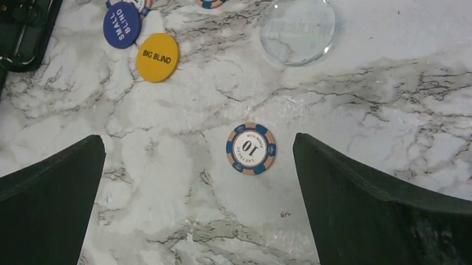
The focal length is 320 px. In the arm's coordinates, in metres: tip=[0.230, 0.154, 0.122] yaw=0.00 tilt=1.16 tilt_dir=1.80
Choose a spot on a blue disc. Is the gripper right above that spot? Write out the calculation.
Blue disc: pixel (122, 22)
Where the gripper would land: (270, 154)
Gap right in the image ≈ -0.144 m
Gap up in the image ≈ 0.138 m
Image right, in the arm's axes = (cos(yaw), sin(yaw)) = (cos(0.00), sin(0.00)) = (1.000, 0.000)
Image up, in the arm's axes = (-sin(yaw), cos(yaw)) = (0.000, 1.000)
Move = gap right · image right + gap up · image up = -0.144 · (1.000, 0.000) + 0.138 · (0.000, 1.000) = (-0.144, 0.138) m
Goal = tip + move = (0.230, 0.154) + (-0.144, 0.138) = (0.086, 0.292) m
Distance to move = √((-0.144)² + 0.138²) = 0.199 m
Lined up (within 0.02 m)? 0.199 ≥ 0.02, so no
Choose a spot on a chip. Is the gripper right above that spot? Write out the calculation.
Chip: pixel (250, 145)
Where the gripper would land: (270, 154)
Gap right in the image ≈ -0.016 m
Gap up in the image ≈ 0.008 m
Image right, in the arm's axes = (cos(yaw), sin(yaw)) = (cos(0.00), sin(0.00)) = (1.000, 0.000)
Image up, in the arm's axes = (-sin(yaw), cos(yaw)) = (0.000, 1.000)
Move = gap right · image right + gap up · image up = -0.016 · (1.000, 0.000) + 0.008 · (0.000, 1.000) = (-0.016, 0.008) m
Goal = tip + move = (0.230, 0.154) + (-0.016, 0.008) = (0.214, 0.162) m
Distance to move = √((-0.016)² + 0.008²) = 0.018 m
Lined up (within 0.02 m)? 0.018 < 0.02, so yes
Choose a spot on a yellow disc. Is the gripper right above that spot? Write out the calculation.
Yellow disc: pixel (158, 53)
Where the gripper would land: (270, 154)
Gap right in the image ≈ -0.101 m
Gap up in the image ≈ 0.098 m
Image right, in the arm's axes = (cos(yaw), sin(yaw)) = (cos(0.00), sin(0.00)) = (1.000, 0.000)
Image up, in the arm's axes = (-sin(yaw), cos(yaw)) = (0.000, 1.000)
Move = gap right · image right + gap up · image up = -0.101 · (1.000, 0.000) + 0.098 · (0.000, 1.000) = (-0.101, 0.098) m
Goal = tip + move = (0.230, 0.154) + (-0.101, 0.098) = (0.129, 0.252) m
Distance to move = √((-0.101)² + 0.098²) = 0.141 m
Lined up (within 0.02 m)? 0.141 ≥ 0.02, so no
